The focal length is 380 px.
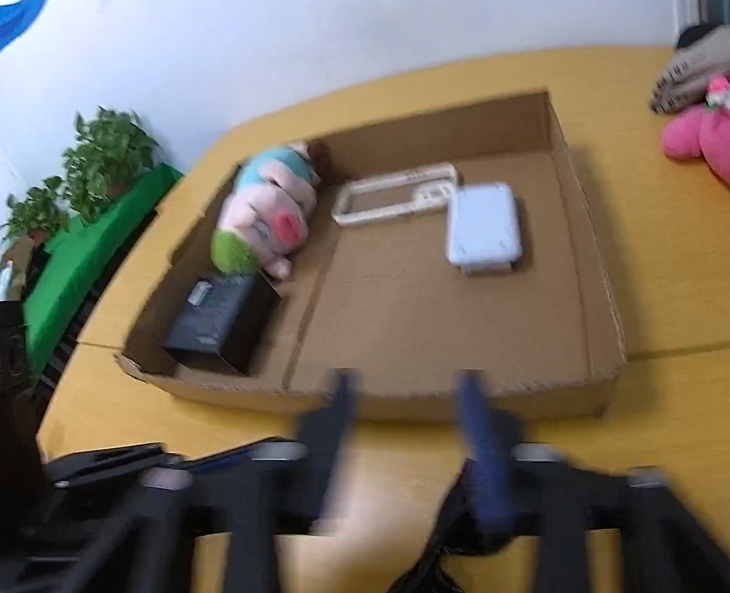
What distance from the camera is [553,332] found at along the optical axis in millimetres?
263

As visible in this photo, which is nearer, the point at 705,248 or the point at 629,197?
the point at 705,248

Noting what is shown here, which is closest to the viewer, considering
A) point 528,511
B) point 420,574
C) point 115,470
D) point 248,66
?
point 528,511

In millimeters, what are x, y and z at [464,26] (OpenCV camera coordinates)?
(215, -624, 690)

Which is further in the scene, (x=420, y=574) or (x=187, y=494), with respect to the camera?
(x=420, y=574)

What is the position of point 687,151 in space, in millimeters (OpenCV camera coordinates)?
(373, -168, 298)

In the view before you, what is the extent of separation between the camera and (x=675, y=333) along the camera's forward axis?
21.9cm

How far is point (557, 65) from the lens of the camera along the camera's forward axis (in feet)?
1.93

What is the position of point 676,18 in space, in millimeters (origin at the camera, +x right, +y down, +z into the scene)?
(713, -656, 468)

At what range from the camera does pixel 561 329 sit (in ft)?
0.86

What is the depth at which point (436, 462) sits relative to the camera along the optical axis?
24.5 centimetres

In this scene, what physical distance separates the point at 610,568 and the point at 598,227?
298mm

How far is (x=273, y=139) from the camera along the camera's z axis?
0.81 metres

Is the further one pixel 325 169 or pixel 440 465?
pixel 325 169

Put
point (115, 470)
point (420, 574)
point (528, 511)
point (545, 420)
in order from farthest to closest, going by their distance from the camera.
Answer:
point (545, 420), point (420, 574), point (115, 470), point (528, 511)

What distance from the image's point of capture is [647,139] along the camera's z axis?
0.36 metres

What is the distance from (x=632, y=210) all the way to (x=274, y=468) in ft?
1.27

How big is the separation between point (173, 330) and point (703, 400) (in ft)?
1.59

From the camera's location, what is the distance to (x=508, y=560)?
7.14 inches

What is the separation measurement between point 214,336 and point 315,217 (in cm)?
21.8

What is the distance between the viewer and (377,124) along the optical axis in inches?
17.08

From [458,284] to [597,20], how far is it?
0.80 meters

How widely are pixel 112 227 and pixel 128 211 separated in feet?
0.29
